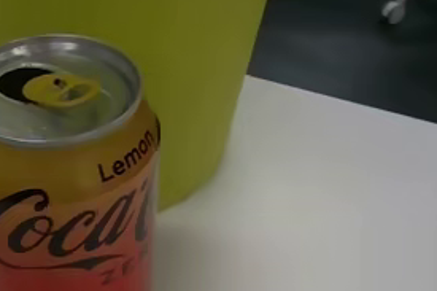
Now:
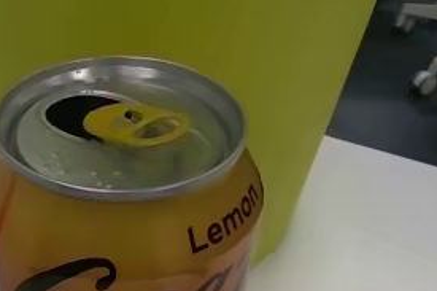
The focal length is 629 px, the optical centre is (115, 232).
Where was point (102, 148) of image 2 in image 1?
[36, 109]
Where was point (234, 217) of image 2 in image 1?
[133, 154]
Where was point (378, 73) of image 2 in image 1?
[347, 5]
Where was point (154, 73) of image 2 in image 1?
[75, 46]
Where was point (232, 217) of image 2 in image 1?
[132, 154]
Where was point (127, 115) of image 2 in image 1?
[56, 82]
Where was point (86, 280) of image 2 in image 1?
[27, 205]
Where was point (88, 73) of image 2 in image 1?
[26, 49]
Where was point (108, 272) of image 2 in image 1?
[42, 198]
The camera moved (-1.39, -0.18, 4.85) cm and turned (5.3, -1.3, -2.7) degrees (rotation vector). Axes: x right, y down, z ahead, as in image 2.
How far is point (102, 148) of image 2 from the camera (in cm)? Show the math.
In image 1: (36, 109)
Lens distortion: small
With the camera's turn undone = (36, 109) rotated by (-5.3, 1.3, 2.7) degrees = (56, 166)
Shift in x = 56 - 102 = -46 px
Pixels from centre = 56 - 115 = -59 px
Depth = (focal length * move right - pixels from centre * move ahead) / shift = (629 * (-1.39) - (-59) * 4.85) / (-46) = (-874.31 - (-286.15)) / (-46) = -588.16 / (-46) = 12.8 cm
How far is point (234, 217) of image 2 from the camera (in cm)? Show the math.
In image 1: (133, 154)
Lens distortion: small
With the camera's turn undone = (133, 154) rotated by (-5.3, 1.3, 2.7) degrees = (149, 214)
Shift in x = 149 - 234 = -85 px
Pixels from centre = 149 - 115 = 34 px
Depth = (focal length * move right - pixels from centre * move ahead) / shift = (629 * (-1.39) - 34 * 4.85) / (-85) = (-874.31 - 164.9) / (-85) = -1039.21 / (-85) = 12.2 cm
